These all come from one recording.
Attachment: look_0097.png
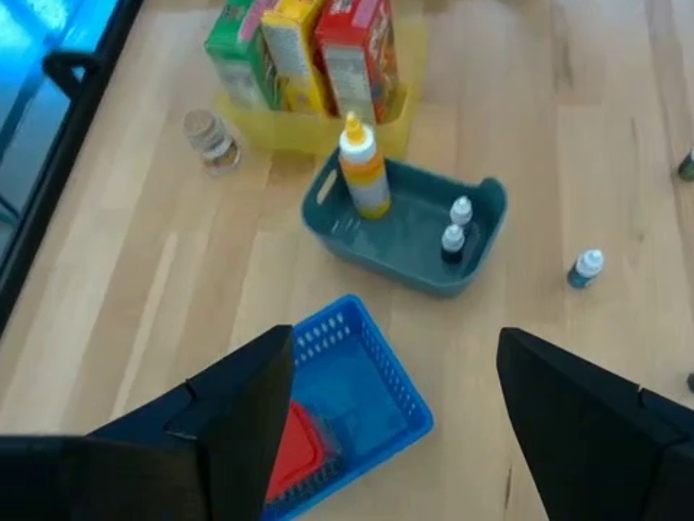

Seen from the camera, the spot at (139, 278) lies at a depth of 18.2 inches.
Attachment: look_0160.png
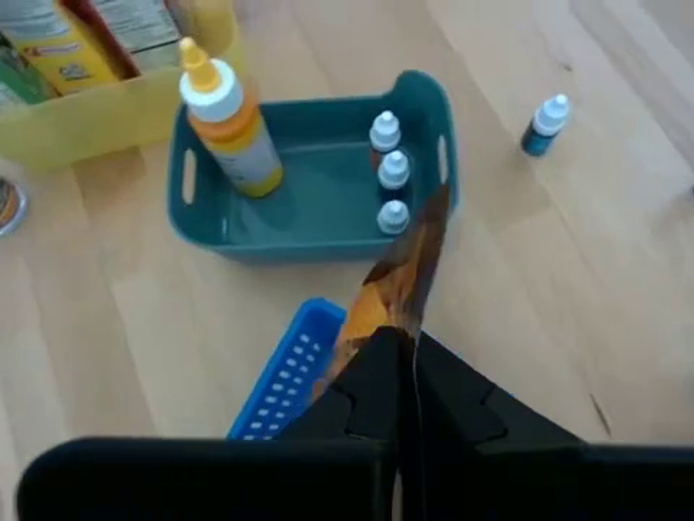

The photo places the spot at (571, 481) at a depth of 1.4 inches.
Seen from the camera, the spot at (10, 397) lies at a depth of 11.2 inches.
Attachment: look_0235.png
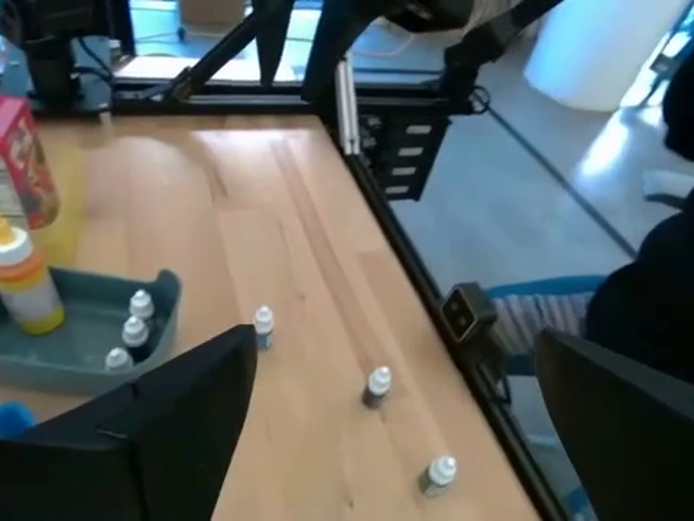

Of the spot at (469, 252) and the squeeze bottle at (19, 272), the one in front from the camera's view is the squeeze bottle at (19, 272).
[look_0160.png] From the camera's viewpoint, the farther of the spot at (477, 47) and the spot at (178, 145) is the spot at (477, 47).
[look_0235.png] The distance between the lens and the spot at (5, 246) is 13.1 inches.
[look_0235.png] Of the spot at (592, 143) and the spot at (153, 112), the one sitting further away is the spot at (592, 143).
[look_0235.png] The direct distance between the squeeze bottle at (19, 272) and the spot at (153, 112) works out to 14.6 inches.
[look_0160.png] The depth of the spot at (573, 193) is 11.9 inches.
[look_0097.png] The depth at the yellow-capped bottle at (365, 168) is 14.7 inches.
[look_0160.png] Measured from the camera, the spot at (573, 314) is 11.0 inches away.
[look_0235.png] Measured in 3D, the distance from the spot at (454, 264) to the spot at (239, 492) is 59.9 inches.
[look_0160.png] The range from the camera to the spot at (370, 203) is 12.0 inches.
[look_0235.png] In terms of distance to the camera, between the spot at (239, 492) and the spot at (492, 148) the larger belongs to the spot at (492, 148).
